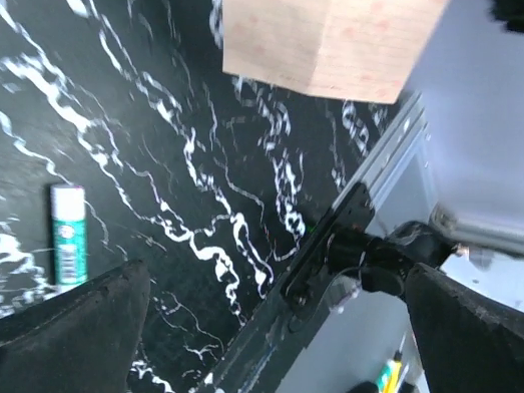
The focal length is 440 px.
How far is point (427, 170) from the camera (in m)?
0.763
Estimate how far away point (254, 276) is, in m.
0.478
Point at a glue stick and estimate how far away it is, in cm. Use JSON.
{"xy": [68, 235], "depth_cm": 29.9}
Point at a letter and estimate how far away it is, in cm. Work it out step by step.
Location: (332, 29)
Opposite edges: (223, 36), (429, 36)
Size in the image = 429 - 223 = 206 px
True size ≈ 13.5 cm
Depth = focal length * true size / size in the image = 440 * 13.5 / 206 = 28.8 cm
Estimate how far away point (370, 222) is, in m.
0.634
